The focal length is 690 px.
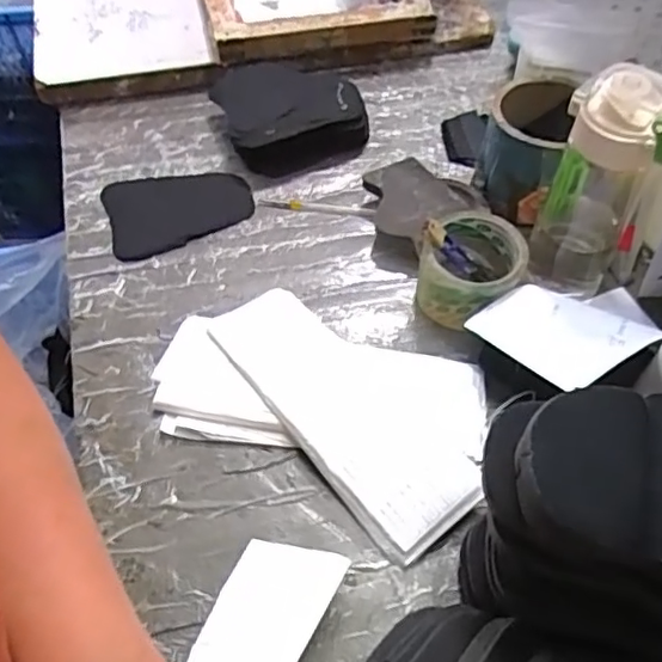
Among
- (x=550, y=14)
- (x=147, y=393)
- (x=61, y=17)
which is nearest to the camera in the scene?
(x=147, y=393)

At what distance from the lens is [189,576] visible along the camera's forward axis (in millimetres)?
500

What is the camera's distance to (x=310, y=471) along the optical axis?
545mm

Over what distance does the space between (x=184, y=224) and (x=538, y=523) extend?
1.554ft

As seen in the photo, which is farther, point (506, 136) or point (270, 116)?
point (270, 116)

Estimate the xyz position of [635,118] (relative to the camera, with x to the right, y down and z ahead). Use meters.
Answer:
(0.216, -0.151, 0.487)

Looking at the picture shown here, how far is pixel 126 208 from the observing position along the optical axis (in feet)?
2.321

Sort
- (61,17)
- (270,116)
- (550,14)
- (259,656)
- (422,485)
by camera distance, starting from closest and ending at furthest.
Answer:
(259,656) < (422,485) < (550,14) < (270,116) < (61,17)

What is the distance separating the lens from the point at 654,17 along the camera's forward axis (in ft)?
2.206

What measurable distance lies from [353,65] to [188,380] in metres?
0.470

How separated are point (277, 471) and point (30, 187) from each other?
4.047ft

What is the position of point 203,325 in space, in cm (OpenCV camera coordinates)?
(-11.3, -0.5, 60.9)

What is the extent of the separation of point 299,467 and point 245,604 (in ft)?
0.364

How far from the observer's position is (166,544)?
1.684 ft

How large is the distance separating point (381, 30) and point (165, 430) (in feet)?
1.815

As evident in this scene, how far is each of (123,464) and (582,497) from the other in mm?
357

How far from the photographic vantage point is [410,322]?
62.9cm

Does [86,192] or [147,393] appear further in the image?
[86,192]

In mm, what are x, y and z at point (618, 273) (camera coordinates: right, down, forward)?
(269, -54, 643)

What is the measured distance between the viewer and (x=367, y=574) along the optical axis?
1.645 feet

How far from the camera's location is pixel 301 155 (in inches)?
28.51

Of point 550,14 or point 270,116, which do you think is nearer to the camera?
point 550,14

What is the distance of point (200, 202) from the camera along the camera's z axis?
28.09 inches
